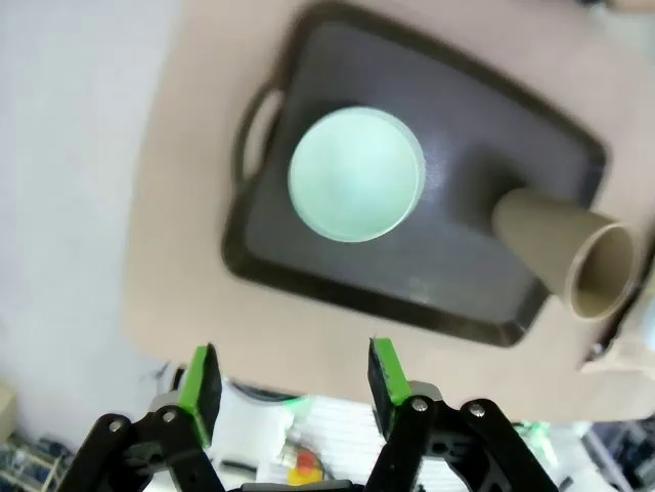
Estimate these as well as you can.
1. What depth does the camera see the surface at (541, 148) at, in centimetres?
Roughly 35.8 cm.
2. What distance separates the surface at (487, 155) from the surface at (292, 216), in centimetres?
Roughly 22.0 cm.
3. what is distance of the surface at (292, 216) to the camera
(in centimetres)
Roughly 38.2 cm.
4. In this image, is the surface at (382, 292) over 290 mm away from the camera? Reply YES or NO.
YES.
